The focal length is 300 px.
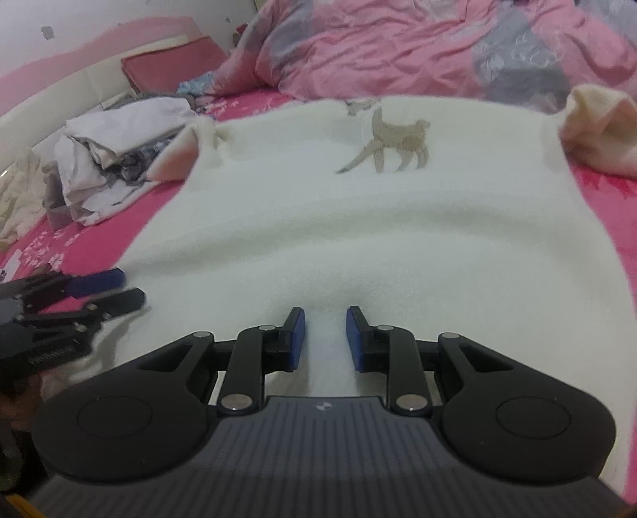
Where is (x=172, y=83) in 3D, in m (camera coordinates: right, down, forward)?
(-0.672, -0.735, 1.057)

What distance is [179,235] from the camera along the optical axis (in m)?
0.252

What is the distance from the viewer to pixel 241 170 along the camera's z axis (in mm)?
353

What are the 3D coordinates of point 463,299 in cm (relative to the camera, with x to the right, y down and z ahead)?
(7.7, 2.8, 14.9)

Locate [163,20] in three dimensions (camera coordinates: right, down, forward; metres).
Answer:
(-0.843, -1.201, 1.046)

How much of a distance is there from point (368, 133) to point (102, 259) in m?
0.361

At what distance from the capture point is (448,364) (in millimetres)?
74

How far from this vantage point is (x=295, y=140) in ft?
1.165

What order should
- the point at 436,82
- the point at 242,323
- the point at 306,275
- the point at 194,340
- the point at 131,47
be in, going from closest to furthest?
1. the point at 194,340
2. the point at 242,323
3. the point at 306,275
4. the point at 436,82
5. the point at 131,47

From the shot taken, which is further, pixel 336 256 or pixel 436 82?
pixel 436 82

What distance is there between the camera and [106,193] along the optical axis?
0.437m

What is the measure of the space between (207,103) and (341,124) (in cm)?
90.9

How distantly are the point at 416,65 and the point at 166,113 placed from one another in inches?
20.57

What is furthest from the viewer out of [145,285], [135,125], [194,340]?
[135,125]

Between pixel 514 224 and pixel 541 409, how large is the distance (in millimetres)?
162

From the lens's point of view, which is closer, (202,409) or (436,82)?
(202,409)

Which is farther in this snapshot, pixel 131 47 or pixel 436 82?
pixel 131 47

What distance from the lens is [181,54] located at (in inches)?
44.13

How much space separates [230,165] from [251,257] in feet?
0.671

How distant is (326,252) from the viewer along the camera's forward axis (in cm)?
20.2

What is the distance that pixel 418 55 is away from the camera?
0.421 m

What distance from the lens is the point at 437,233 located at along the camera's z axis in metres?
0.192

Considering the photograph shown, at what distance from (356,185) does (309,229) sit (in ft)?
0.266
